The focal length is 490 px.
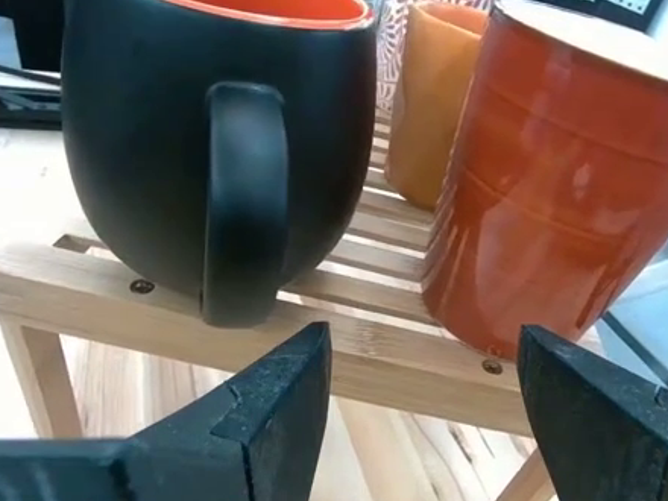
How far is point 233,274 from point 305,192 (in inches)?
1.82

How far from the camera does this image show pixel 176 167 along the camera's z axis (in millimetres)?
145

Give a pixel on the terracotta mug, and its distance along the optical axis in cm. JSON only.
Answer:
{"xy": [588, 182], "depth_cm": 14.6}

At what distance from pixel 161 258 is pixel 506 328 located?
133 mm

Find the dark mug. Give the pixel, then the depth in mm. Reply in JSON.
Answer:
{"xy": [217, 137], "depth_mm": 121}

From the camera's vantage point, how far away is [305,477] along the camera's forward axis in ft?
0.284

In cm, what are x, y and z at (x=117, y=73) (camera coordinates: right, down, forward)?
(-5.8, -4.8, 13.8)

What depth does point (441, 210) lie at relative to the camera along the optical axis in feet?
0.678

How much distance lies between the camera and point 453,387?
196 millimetres

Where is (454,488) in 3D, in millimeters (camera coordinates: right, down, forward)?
(87, 172, 343)

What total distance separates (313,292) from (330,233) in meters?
0.044

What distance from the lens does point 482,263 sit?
184mm

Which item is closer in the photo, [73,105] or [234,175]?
[234,175]

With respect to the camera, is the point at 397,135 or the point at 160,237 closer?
the point at 160,237

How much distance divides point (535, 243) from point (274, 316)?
0.344 feet

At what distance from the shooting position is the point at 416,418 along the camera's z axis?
1.271ft

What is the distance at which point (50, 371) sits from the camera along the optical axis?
0.807 feet

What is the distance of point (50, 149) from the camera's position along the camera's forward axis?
614 millimetres

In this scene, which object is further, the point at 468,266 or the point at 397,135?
the point at 397,135
